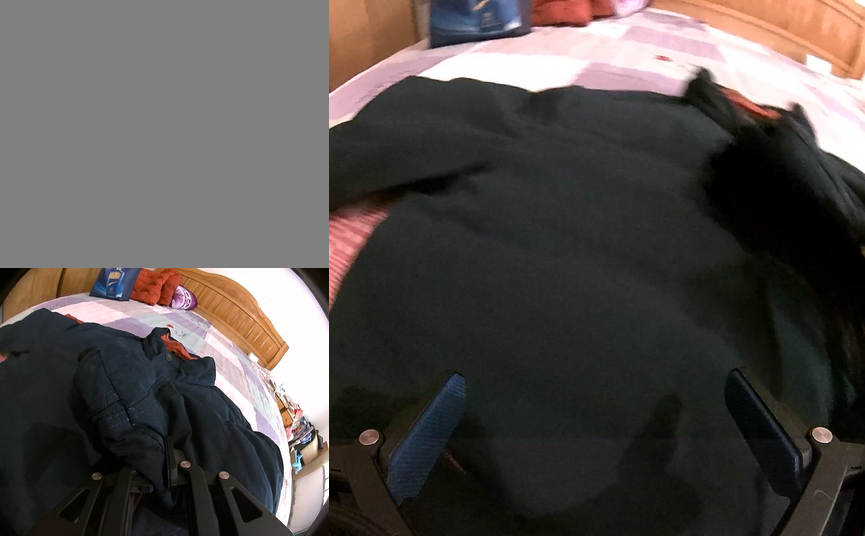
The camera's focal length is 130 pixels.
<question>What's the length of the vector from point (204, 390) to point (252, 353)? Answer in meters. Digits only.</question>
<answer>1.450</answer>
<question>What's the range from the camera to point (148, 439)? Answer in meters. Digits only.</question>
<answer>0.090</answer>
<question>Which sits further from the lens, point (60, 425) or point (204, 390)?</question>
<answer>point (204, 390)</answer>
<question>Guess how far point (153, 309) is from the lens. Answer in meters. Digits only.</question>
<answer>0.604</answer>
<question>What's the distance to point (197, 478) from the camera position? Answer in meters. Digits only.</question>
<answer>0.062</answer>
